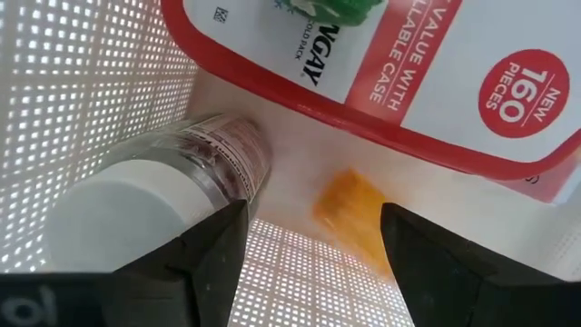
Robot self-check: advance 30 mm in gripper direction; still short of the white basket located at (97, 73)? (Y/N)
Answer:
N
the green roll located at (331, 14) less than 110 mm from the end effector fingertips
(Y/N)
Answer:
Y
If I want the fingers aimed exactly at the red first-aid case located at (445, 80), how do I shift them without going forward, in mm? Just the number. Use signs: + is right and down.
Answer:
(39, -49)
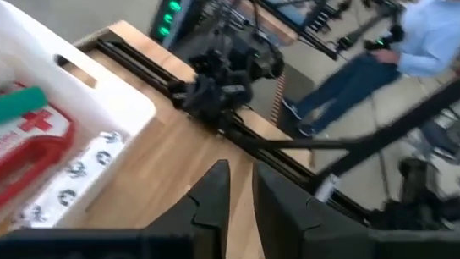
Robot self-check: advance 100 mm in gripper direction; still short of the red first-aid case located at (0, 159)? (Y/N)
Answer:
Y
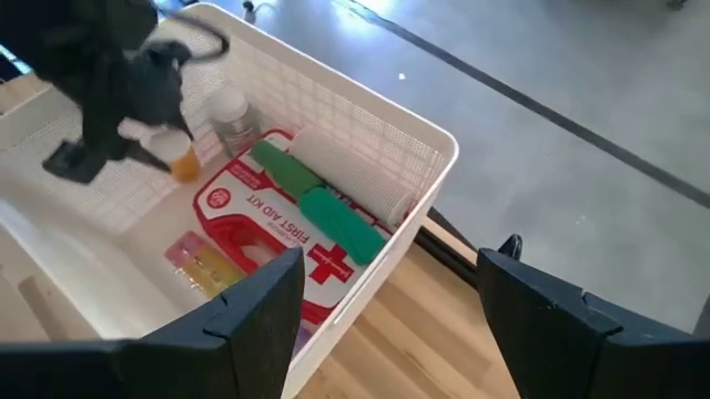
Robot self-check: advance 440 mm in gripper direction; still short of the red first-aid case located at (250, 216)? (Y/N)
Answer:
N
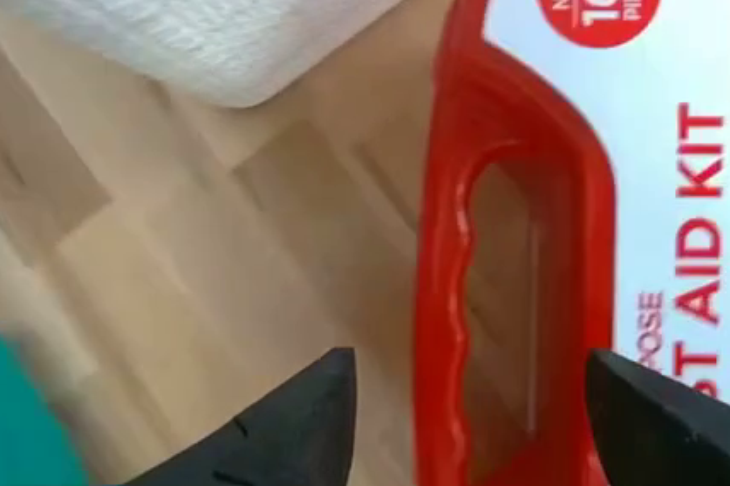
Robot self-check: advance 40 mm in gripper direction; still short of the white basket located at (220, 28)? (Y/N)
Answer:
Y
